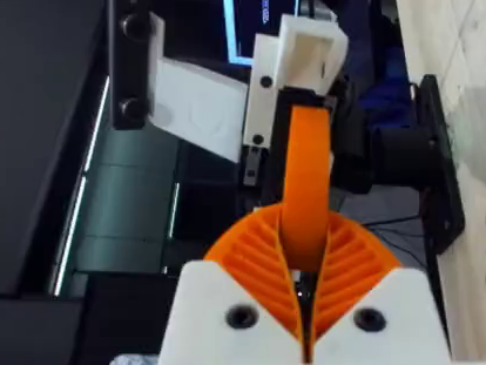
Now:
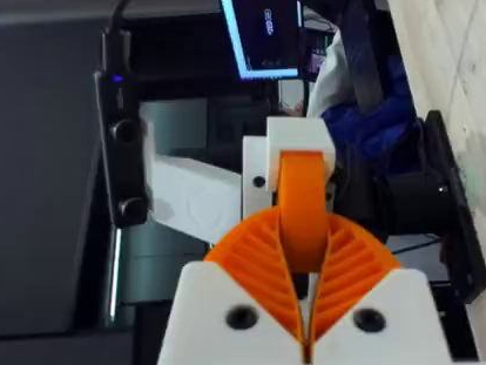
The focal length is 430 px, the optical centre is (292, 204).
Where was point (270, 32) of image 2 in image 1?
[265, 21]
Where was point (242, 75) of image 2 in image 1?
[230, 60]
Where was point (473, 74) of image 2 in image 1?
[475, 31]
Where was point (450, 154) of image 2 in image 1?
[440, 113]
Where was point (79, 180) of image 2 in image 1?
[46, 142]
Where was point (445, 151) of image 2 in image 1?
[436, 111]
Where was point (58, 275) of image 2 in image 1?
[10, 236]
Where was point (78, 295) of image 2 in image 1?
[28, 259]
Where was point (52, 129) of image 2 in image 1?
[24, 87]
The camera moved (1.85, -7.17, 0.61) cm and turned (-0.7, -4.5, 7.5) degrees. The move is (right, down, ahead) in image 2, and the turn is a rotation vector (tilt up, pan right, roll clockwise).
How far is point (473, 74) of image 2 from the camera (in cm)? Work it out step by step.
Match in image 1: (475, 31)
Lens distortion: small
Corrected for the turn = (475, 31) rotated by (0.7, 4.5, -7.5) degrees = (491, -7)
Parallax in y = -7 - 74 = -81 px
Pixels from centre = -7 - 204 = -211 px
Depth = (focal length × move down - pixels from centre × move ahead) / parallax = (430 × (-7.17) - (-211) × 0.61) / (-81) = (-3083.1 - (-128.71)) / (-81) = -2954.39 / (-81) = 36.5 cm
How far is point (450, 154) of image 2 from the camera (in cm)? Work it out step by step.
Match in image 1: (440, 113)
Lens distortion: small
Corrected for the turn = (440, 113) rotated by (0.7, 4.5, -7.5) degrees = (465, 83)
Parallax in y = 83 - 154 = -71 px
Pixels from centre = 83 - 204 = -121 px
Depth = (focal length × move down - pixels from centre × move ahead) / parallax = (430 × (-7.17) - (-121) × 0.61) / (-71) = (-3083.1 - (-73.81)) / (-71) = -3009.29 / (-71) = 42.4 cm
